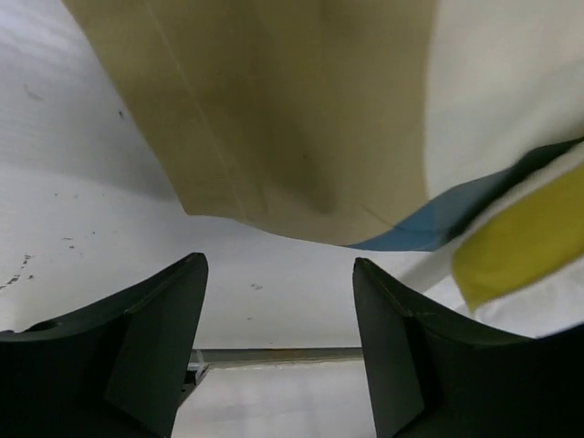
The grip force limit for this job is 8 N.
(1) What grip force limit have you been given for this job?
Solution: 8 N
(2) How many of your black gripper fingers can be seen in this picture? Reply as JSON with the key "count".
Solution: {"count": 2}
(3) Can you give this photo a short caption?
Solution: Gripper approaching hanging tan fabric
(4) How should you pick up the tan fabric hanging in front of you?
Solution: Pinch it gently near its lower edge and lift slowly so it doesn't slip or snag.
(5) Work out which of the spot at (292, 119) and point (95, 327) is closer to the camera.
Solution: point (95, 327)
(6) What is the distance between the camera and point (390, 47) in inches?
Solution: 4.9 inches
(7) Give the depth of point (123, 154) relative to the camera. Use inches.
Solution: 5.2 inches
